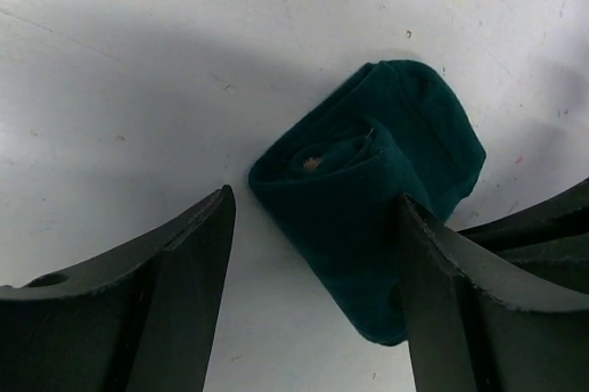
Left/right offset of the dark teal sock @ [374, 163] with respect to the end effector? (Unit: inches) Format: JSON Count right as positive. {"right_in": 0.8}
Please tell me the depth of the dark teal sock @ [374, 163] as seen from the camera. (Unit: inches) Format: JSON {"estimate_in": 5.7}
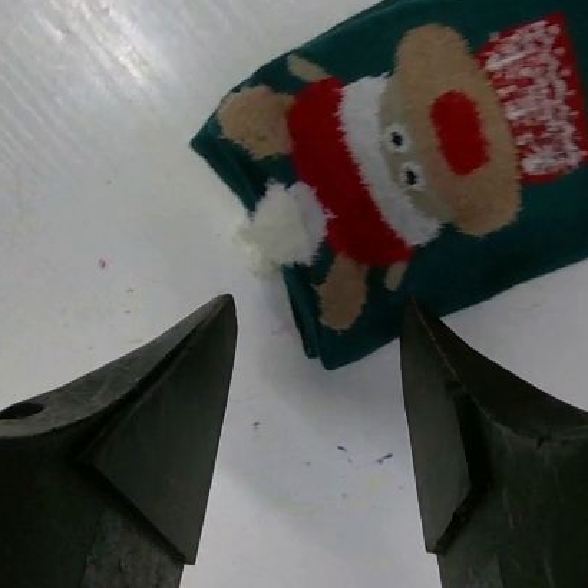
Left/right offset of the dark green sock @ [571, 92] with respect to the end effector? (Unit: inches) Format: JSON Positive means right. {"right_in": 2.6}
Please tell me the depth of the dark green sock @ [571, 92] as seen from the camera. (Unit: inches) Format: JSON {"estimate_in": 5.7}
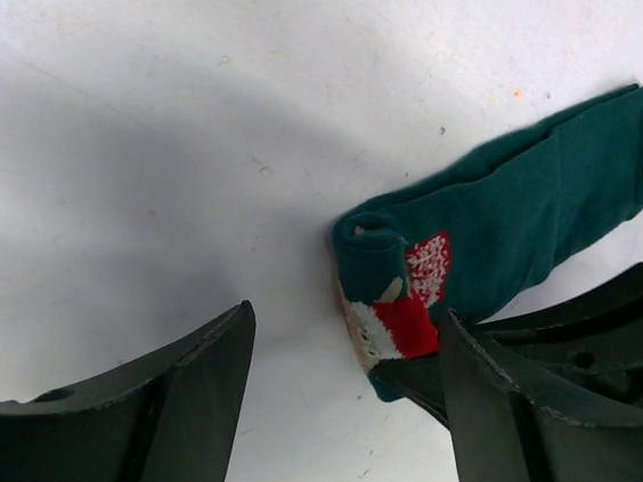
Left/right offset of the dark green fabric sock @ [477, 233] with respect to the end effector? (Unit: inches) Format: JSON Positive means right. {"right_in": 2.2}
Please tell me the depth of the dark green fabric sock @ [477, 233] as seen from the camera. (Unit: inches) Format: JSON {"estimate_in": 7.6}
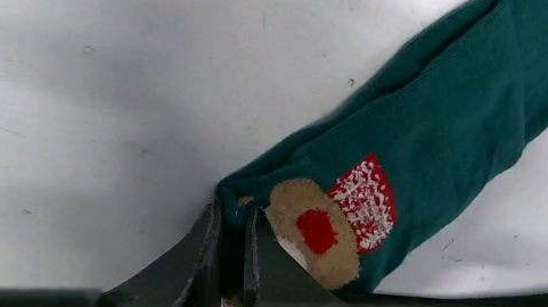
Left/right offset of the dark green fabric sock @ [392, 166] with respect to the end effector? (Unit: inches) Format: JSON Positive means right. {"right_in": 2.2}
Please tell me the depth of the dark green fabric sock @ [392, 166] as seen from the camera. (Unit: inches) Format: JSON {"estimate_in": 6.6}
